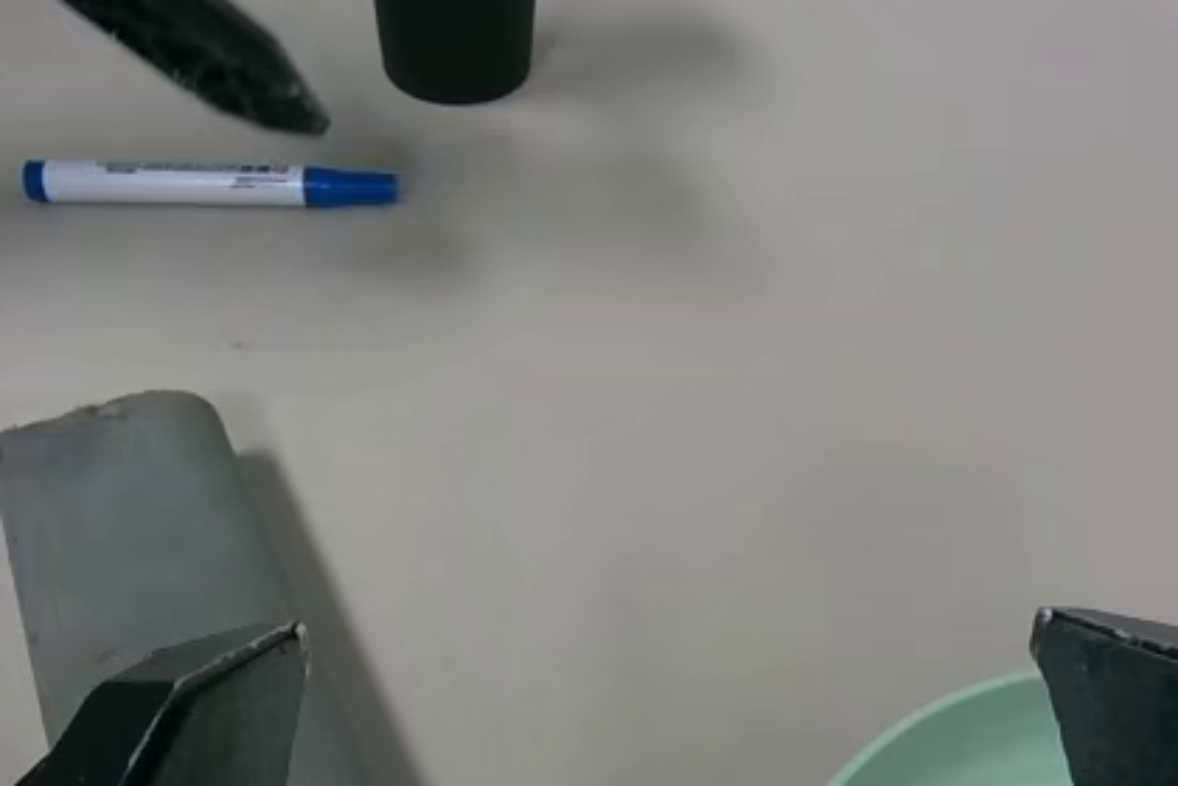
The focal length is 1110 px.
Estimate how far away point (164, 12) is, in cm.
30.0
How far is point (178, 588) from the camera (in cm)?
24.7
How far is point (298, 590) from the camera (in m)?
0.274
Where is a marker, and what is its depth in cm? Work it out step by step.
Location: (54, 181)
Opposite edges: (23, 181), (396, 188)
Span in pixels = √((396 - 23)² + (188 - 181)²) = 373 px
Physical span ≈ 12.1 cm
Distance = focal length · physical span / span in pixels = 1110 · 12.1 / 373 = 36.0 cm
